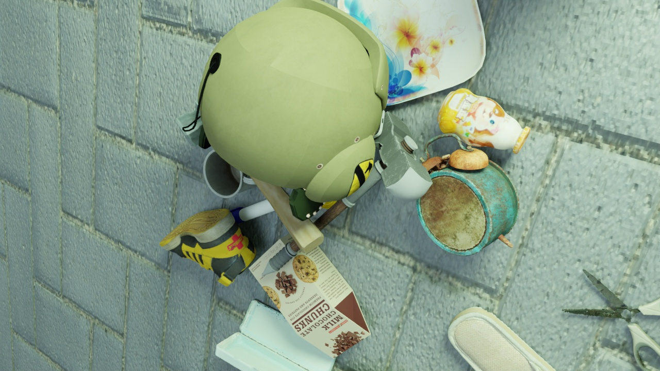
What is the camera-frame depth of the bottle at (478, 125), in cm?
59.5
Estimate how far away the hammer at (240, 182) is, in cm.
71.1
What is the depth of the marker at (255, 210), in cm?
83.6
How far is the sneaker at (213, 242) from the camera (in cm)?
87.7
